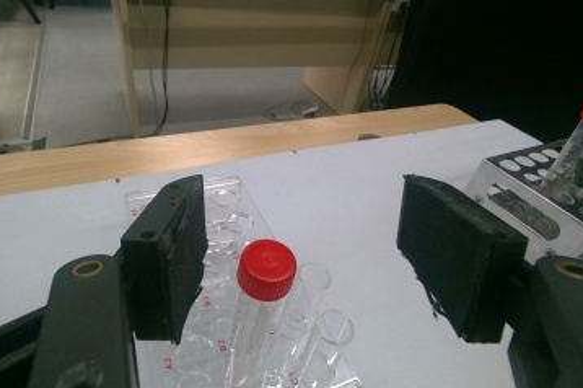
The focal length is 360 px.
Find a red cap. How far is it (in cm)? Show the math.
Position in the image: (266, 274)
Edge pixels: (267, 240), (267, 300)
Apparent span = 300 - 240 = 60 px
Real span ~ 2.2 cm
Depth = focal length * real span / apparent span = 360 * 2.2 / 60 = 13.2 cm
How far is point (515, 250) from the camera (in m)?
0.07
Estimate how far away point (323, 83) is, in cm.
217.5
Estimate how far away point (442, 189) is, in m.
0.09
